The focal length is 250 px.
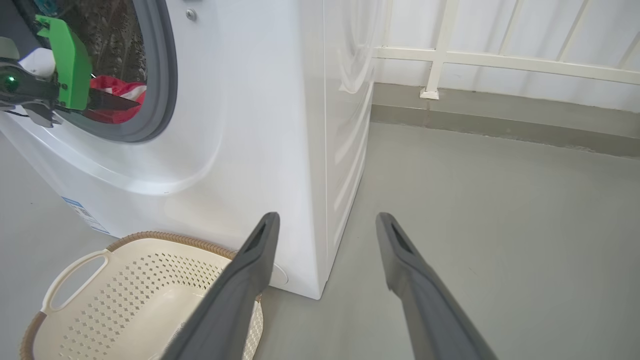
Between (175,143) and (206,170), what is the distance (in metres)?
0.054

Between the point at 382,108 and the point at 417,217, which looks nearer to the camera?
the point at 417,217

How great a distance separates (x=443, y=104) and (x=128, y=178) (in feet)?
3.074

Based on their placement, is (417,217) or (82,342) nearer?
(82,342)

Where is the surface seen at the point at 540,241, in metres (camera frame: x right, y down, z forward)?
(0.471, 0.134, 0.499)

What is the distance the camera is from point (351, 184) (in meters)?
0.465

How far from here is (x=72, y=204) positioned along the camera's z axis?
1.616 ft

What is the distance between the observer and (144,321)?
413 millimetres

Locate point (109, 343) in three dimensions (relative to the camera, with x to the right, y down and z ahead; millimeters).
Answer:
(-338, 267, 375)

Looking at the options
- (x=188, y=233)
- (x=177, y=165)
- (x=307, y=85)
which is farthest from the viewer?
(x=188, y=233)

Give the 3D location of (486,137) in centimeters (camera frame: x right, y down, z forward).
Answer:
(56.0, -13.8, 80.3)

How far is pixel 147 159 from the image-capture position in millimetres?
328

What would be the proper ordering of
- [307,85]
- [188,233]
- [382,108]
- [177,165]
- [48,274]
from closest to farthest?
[307,85] → [177,165] → [188,233] → [48,274] → [382,108]

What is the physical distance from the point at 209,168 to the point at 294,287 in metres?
0.237

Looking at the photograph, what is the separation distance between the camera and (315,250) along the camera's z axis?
0.306 meters

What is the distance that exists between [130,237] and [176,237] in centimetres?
8.3

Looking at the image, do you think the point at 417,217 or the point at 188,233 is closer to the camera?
the point at 188,233

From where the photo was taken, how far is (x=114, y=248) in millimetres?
382

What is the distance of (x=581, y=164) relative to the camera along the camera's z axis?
69.3cm

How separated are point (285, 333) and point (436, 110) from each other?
81.4 centimetres

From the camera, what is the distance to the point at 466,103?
0.882m

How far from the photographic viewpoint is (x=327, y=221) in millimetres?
327

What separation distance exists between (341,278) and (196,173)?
315mm
